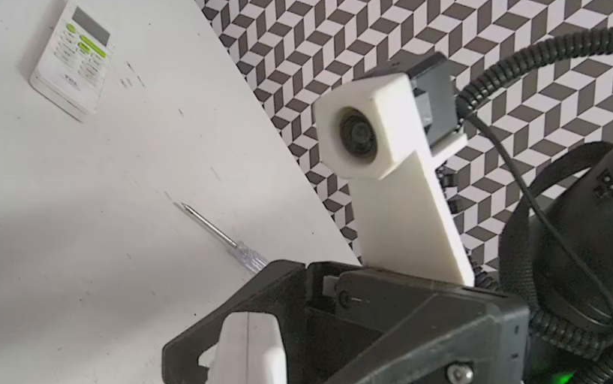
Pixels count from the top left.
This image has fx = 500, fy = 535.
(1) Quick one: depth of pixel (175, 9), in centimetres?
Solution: 70.5
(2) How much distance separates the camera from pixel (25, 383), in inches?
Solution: 10.0
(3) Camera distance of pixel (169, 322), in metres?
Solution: 0.374
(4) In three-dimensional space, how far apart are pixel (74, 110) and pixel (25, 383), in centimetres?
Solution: 23.2
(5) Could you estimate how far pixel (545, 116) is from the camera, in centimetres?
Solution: 71.9
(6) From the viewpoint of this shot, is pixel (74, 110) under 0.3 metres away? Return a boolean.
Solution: false
